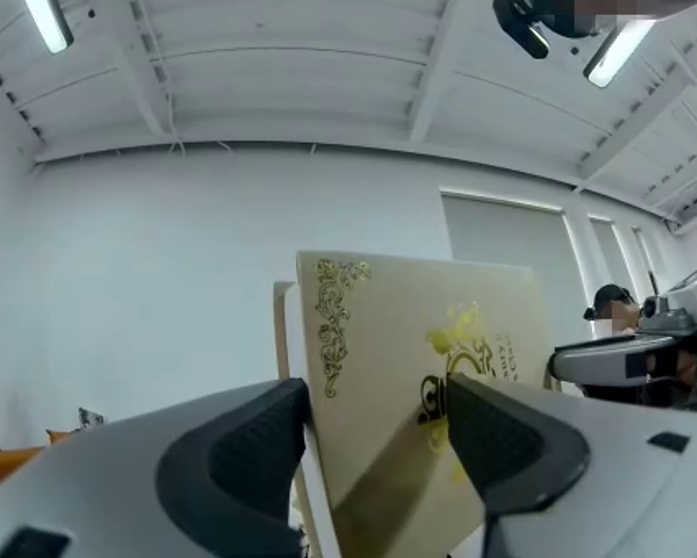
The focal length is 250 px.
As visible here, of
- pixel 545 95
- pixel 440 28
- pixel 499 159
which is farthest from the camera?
pixel 499 159

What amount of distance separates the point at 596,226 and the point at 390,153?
2.498 meters

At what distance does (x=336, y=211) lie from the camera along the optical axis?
157.9cm

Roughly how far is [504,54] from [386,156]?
111.3 centimetres

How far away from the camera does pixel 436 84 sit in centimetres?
113.1

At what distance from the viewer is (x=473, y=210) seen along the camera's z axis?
1.854m

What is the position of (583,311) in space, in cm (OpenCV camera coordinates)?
(210.8, 35.6, 168.8)

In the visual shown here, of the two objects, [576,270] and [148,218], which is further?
[576,270]

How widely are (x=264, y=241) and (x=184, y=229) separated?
1.864 feet

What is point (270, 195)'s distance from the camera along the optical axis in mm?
1583

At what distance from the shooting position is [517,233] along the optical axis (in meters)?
1.837

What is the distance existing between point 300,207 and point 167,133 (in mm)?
1207

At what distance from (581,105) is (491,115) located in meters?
0.785

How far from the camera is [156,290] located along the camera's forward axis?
131.6 centimetres

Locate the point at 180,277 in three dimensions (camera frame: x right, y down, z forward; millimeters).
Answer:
(-1010, 8, 1359)

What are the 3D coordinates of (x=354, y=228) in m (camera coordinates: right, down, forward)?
(0.035, -0.323, 1.550)

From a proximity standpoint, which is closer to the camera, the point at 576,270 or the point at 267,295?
the point at 267,295

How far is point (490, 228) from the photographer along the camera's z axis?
1.815 m

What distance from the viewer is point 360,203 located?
1.616 m

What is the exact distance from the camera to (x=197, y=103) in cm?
142.7

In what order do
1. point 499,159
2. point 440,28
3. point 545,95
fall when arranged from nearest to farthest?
1. point 440,28
2. point 545,95
3. point 499,159

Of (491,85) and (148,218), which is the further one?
(148,218)

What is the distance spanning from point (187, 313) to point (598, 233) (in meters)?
3.772
